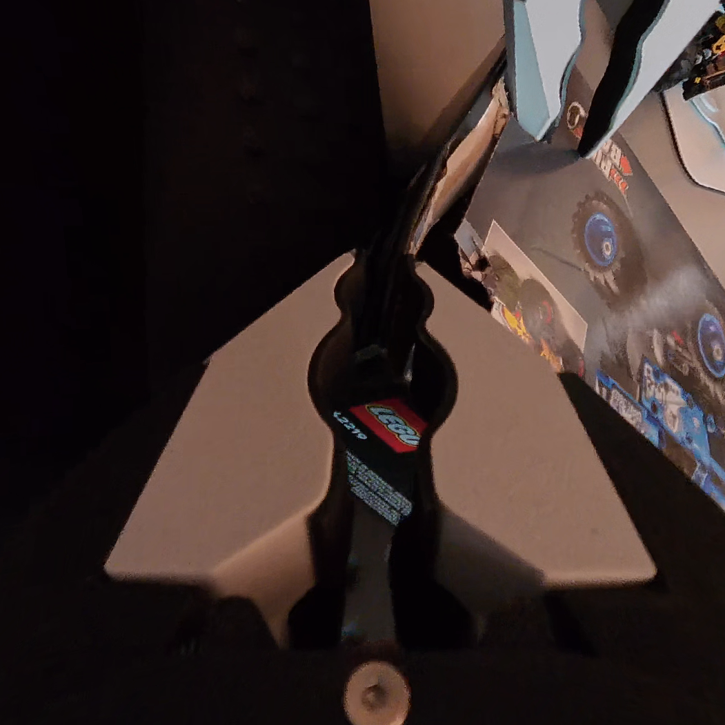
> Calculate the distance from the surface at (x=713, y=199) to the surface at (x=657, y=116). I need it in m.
0.100 m
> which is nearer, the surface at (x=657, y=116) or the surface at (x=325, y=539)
The surface at (x=325, y=539)
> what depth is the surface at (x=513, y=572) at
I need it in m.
0.067 m
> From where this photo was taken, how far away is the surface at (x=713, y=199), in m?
0.491 m
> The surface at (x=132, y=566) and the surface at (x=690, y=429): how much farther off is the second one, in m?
0.152 m
